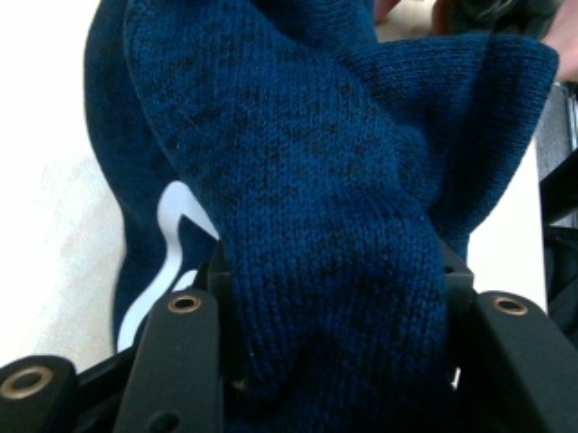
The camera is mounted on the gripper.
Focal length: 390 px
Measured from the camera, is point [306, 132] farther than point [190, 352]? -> Yep.
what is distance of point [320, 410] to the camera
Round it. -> Estimated at 3 inches.
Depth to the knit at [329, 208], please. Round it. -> The depth is 3 inches.
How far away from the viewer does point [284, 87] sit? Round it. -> I'd estimate 3 inches.
